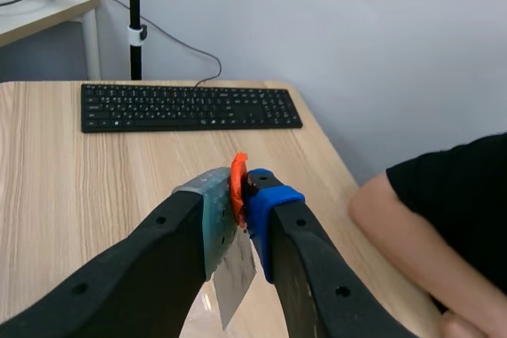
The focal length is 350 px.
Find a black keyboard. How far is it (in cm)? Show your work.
Position in the image: (191, 106)
Opposite edges: (81, 108), (295, 108)
Size in pixels = 295 - 81 = 214 px
Physical size ≈ 41.0 cm
Depth = focal length * physical size / size in pixels = 350 * 41.0 / 214 = 67.1 cm
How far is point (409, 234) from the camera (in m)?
0.511
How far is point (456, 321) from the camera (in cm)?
47.2
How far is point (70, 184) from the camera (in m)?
0.505
